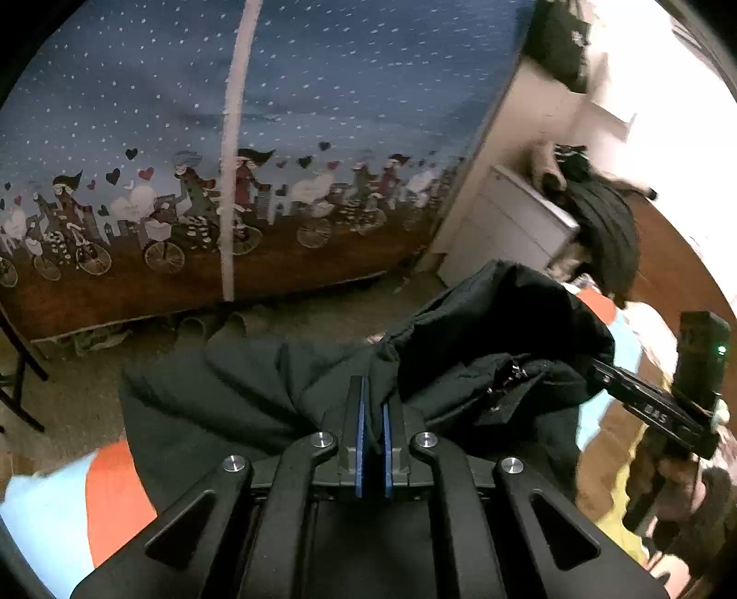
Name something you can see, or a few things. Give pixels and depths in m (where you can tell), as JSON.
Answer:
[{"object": "large black padded jacket", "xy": [286, 392]}, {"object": "zipper", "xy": [511, 373]}, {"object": "white strip", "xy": [233, 152], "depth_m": 0.403}, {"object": "white cabinet", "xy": [502, 231], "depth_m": 0.978}]

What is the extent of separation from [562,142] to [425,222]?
0.891 meters

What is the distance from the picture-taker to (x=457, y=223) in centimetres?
111.3

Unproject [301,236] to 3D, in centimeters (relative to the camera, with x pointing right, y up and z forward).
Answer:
(-16.6, 18.1, 65.8)

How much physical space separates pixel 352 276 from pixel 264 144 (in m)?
0.544

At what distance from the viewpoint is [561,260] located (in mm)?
839

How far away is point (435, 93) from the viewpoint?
1.715ft

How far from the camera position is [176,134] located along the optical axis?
320mm

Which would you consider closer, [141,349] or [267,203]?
[267,203]

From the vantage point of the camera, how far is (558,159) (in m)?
0.884

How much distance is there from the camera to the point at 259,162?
1.464ft

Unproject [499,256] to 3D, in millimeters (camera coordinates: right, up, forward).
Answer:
(509, 213, 1021)

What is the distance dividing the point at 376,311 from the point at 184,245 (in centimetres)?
74.3

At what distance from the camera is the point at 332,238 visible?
728mm

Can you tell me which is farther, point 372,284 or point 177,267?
point 372,284

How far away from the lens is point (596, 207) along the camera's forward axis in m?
0.719

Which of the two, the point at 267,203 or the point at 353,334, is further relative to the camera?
the point at 353,334

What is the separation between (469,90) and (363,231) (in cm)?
51.9
